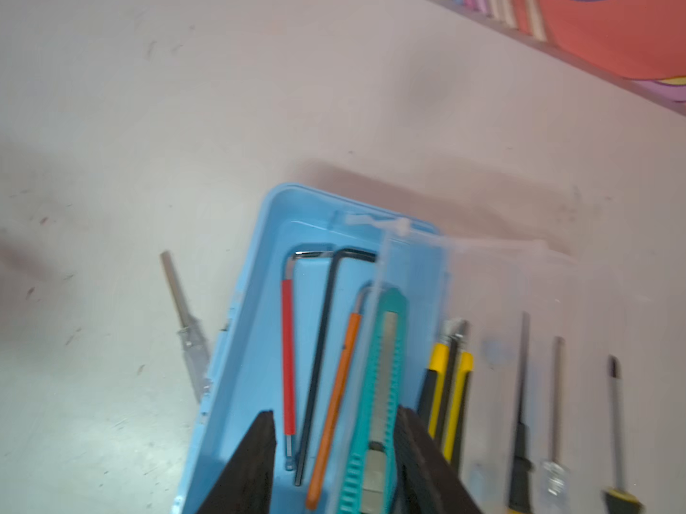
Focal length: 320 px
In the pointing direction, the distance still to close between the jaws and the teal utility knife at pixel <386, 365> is 10.3 cm.
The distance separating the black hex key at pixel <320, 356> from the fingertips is 21.1 cm.
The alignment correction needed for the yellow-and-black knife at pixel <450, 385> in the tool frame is 8.5 cm right and 9.5 cm down.
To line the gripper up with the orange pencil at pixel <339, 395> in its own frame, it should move 0.9 cm right and 15.9 cm down.
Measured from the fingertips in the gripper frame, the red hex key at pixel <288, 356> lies 3.8 cm left, 13.2 cm down and 16.0 cm forward.
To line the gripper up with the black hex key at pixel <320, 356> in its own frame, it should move 0.8 cm left and 13.5 cm down.
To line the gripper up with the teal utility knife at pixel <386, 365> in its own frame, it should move 4.0 cm right and 8.5 cm down.
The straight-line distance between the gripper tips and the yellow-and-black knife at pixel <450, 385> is 15.9 cm.
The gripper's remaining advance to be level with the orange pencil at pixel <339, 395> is 14.1 cm.
